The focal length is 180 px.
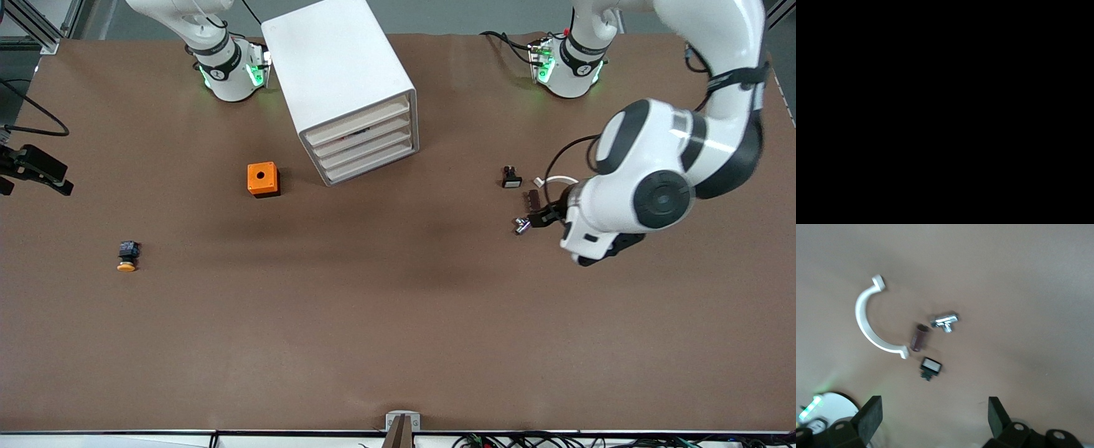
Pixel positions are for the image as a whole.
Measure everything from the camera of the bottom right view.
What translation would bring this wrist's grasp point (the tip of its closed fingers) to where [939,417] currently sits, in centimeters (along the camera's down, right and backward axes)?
(18.8, -1.1, -40.0)

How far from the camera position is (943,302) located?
0.39 metres

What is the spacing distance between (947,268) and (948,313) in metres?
0.09

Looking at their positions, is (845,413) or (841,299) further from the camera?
(845,413)

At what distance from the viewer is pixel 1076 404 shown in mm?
444

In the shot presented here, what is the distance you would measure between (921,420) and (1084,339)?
501 mm

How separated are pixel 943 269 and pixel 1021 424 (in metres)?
0.32

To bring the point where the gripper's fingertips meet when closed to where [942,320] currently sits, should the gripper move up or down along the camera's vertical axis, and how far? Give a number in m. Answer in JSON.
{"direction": "up", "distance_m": 0.099}

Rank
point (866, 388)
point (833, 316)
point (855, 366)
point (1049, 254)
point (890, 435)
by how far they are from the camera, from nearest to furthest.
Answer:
point (1049, 254) < point (833, 316) < point (855, 366) < point (866, 388) < point (890, 435)

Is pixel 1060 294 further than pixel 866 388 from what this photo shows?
No

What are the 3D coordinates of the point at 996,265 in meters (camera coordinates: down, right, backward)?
(-0.134, 0.092, -0.335)

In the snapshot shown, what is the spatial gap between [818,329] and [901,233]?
351mm

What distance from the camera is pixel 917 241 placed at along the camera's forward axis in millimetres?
341

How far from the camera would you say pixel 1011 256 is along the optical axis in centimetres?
32.3

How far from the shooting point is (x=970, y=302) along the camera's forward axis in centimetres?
37.6

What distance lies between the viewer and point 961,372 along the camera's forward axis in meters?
0.47

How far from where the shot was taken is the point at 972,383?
0.47 meters

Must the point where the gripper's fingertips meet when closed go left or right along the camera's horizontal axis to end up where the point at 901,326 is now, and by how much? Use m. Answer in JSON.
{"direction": "left", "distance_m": 0.099}

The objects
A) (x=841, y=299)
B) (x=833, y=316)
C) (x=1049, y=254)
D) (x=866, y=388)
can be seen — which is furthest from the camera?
(x=866, y=388)

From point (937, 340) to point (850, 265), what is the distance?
251 millimetres

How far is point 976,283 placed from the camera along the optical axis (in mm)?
356

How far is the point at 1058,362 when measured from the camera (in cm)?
40.1

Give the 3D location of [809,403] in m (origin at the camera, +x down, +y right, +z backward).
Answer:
(0.246, -0.511, -0.668)

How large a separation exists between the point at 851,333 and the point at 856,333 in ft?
0.05

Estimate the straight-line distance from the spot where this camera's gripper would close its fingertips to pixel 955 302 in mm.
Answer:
259

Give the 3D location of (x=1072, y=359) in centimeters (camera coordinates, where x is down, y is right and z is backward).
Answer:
(4.8, 27.5, -39.2)
